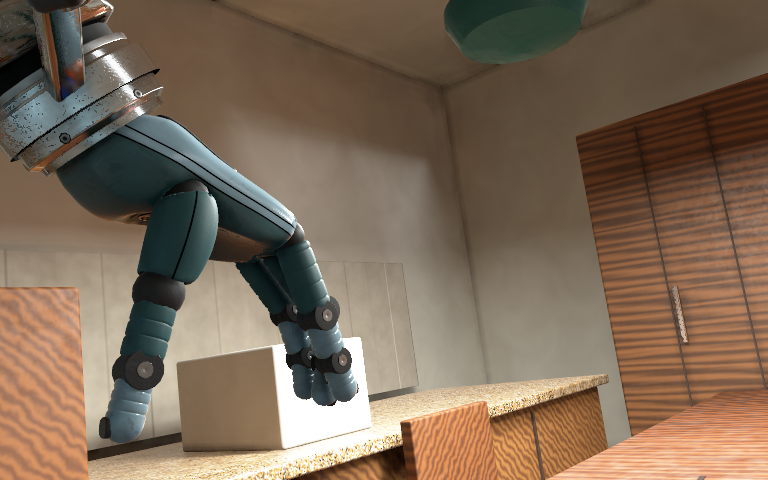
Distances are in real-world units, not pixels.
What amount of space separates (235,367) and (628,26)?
391.5 cm

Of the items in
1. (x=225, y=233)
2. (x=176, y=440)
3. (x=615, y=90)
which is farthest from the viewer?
(x=615, y=90)

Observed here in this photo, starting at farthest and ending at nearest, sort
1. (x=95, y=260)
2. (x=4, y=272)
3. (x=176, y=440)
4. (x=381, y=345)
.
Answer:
1. (x=381, y=345)
2. (x=176, y=440)
3. (x=95, y=260)
4. (x=4, y=272)

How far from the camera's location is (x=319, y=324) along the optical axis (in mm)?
287

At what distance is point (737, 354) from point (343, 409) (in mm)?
1979

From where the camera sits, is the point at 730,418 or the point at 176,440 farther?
the point at 176,440

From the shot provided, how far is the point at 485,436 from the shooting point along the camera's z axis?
2.480 meters

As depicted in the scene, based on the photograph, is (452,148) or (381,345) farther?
(452,148)

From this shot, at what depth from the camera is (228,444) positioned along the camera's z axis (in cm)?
232.7

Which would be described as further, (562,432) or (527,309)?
(527,309)

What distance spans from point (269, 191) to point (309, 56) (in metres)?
1.126

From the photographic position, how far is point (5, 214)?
284.4cm

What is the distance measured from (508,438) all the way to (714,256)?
1369 millimetres

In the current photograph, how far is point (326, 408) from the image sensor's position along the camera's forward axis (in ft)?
7.619

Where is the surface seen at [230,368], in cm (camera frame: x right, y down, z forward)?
(-54.0, 45.2, 234.0)

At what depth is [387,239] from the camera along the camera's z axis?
189.44 inches

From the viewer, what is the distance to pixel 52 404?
169.3cm

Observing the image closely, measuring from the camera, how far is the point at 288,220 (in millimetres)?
281

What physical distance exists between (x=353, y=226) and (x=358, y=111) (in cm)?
90.3

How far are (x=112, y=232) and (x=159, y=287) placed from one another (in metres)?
3.204

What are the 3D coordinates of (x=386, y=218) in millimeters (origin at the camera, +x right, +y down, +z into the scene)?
(18, -157, 4855)

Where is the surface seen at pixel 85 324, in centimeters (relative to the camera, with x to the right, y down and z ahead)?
(-129.6, 36.7, 289.1)

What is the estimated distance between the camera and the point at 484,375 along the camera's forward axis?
5.406 metres
